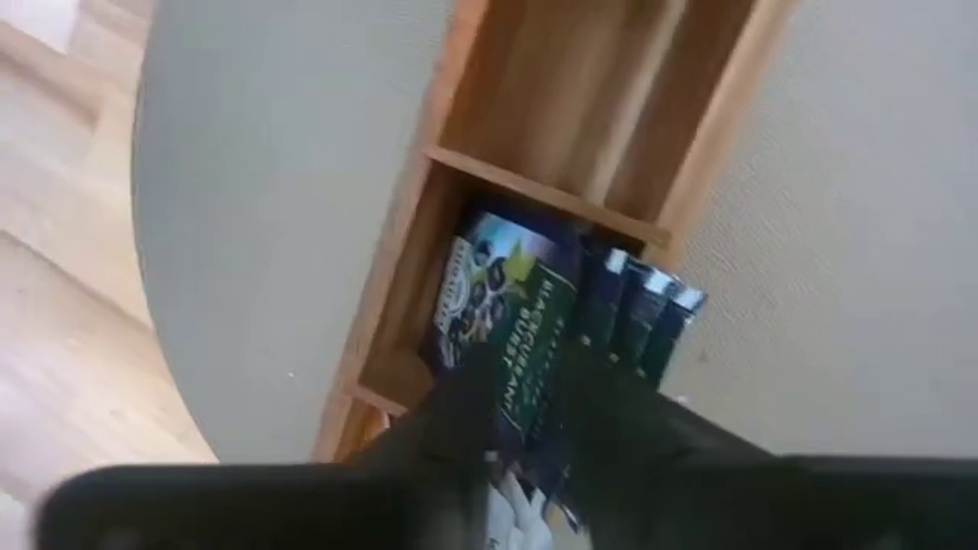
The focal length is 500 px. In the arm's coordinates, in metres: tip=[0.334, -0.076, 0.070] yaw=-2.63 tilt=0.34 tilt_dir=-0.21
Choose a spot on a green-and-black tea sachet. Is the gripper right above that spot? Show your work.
Green-and-black tea sachet: at (505, 330)
Spot straight below the gripper: (546, 338)
Error right in the picture ≈ -0.013 m
Error up in the picture ≈ -0.001 m
Picture right, in the arm's axes = (cos(yaw), sin(yaw)) = (cos(-2.63), sin(-2.63)) = (-0.872, -0.490)
Picture up, in the arm's axes = (-sin(yaw), cos(yaw)) = (0.490, -0.872)
Move = error right · picture right + error up · picture up = -0.013 · (-0.872, -0.490) + (-0.001) · (0.490, -0.872) = (0.011, 0.007) m
Goal = tip + move = (0.334, -0.076) + (0.011, 0.007) = (0.345, -0.069) m
Distance to move = √(0.011² + 0.007²) = 0.013 m
Lined up (within 0.02 m)? 0.013 < 0.02, so yes
